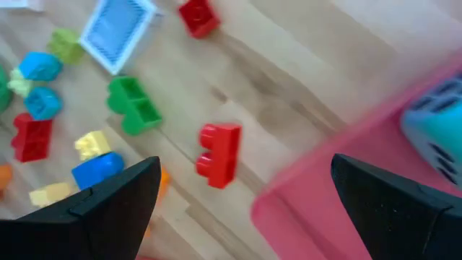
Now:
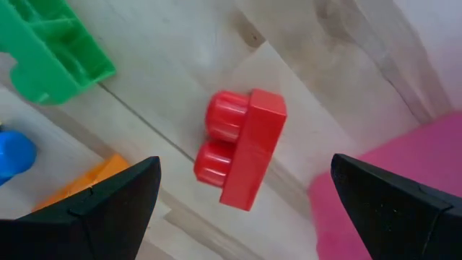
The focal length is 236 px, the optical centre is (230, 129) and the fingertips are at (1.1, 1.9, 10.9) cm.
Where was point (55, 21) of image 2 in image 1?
[140, 99]
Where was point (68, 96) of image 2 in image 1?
[141, 128]
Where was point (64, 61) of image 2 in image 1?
[141, 114]
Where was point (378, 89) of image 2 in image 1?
[296, 118]
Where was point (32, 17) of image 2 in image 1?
[131, 98]
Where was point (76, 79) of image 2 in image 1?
[144, 121]
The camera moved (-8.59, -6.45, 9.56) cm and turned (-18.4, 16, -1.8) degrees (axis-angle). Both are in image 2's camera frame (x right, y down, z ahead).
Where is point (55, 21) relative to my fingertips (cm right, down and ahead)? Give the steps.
Match in image 1: (140, 99)
Lens distortion: small
With the camera's turn undone = (140, 99) rotated by (18.4, -16, 1.8) degrees = (38, -4)
Shift in y = -4 - 21 = -25 px
Pixels from centre = -4 - 129 = -133 px
Depth = (focal length * move down - pixels from centre * move ahead) / shift = (236 * (-6.45) - (-133) * 9.56) / (-25) = (-1522.2 - (-1271.48)) / (-25) = -250.72 / (-25) = 10.0 cm
Right of the camera = (x - centre x) * depth / focal length = (55 - 230) * 10.0 / 236 = -7.4 cm
Down from the camera = (y - centre y) * depth / focal length = (21 - 129) * 10.0 / 236 = -4.6 cm
From the fingertips = (right, down, depth) - fingertips = (-7.4, -4.6, 10.0) - (1.1, 1.9, 10.9) = (-8.5, -6.5, -0.9) cm
Between the fingers? no
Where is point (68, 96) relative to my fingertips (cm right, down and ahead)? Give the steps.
Match in image 1: (141, 128)
Lens distortion: small
With the camera's turn undone = (141, 128) rotated by (18.4, -16, 1.8) degrees = (46, 37)
Shift in y = 37 - 96 = -59 px
Pixels from centre = 37 - 129 = -92 px
Depth = (focal length * move down - pixels from centre * move ahead) / shift = (236 * (-6.45) - (-92) * 9.56) / (-59) = (-1522.2 - (-879.52)) / (-59) = -642.68 / (-59) = 10.9 cm
Right of the camera = (x - centre x) * depth / focal length = (68 - 230) * 10.9 / 236 = -7.5 cm
Down from the camera = (y - centre y) * depth / focal length = (96 - 129) * 10.9 / 236 = -1.5 cm
From the fingertips = (right, down, depth) - fingertips = (-7.5, -1.5, 10.9) - (1.1, 1.9, 10.9) = (-8.6, -3.4, 0.0) cm
Between the fingers? no
